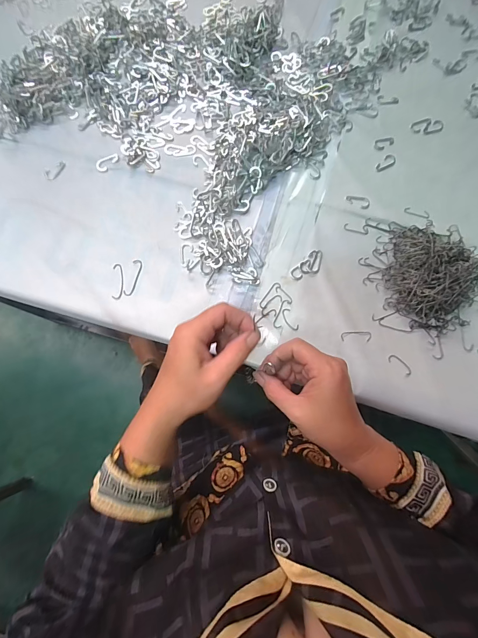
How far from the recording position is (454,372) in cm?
41.4

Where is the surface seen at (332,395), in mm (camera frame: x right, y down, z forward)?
(80, 66, 263)

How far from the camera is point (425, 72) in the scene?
0.528 metres

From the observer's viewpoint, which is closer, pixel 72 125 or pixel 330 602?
pixel 330 602

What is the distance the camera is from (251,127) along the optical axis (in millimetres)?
469

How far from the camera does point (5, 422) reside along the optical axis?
1191 mm

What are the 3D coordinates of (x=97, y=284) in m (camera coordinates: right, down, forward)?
(-0.200, -0.048, 0.434)

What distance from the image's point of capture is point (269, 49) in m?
0.532

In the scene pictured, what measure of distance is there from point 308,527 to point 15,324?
1.388 metres

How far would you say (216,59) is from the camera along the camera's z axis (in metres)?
0.511

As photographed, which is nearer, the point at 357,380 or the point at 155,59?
the point at 357,380

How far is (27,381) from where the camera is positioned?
1216 mm

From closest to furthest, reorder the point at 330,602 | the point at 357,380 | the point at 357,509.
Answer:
the point at 330,602 → the point at 357,509 → the point at 357,380

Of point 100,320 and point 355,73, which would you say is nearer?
point 100,320

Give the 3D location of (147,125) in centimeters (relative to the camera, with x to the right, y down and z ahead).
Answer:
(-14.8, -31.2, 49.6)

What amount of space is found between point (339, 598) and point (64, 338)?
130.9cm

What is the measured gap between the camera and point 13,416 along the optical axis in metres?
1.188

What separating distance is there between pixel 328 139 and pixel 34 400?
1334mm

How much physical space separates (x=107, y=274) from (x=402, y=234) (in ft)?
1.417

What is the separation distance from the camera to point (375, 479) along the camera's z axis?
271 mm

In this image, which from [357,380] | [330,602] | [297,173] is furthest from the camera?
[297,173]

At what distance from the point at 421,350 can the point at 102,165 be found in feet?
1.773

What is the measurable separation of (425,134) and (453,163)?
2.52 inches
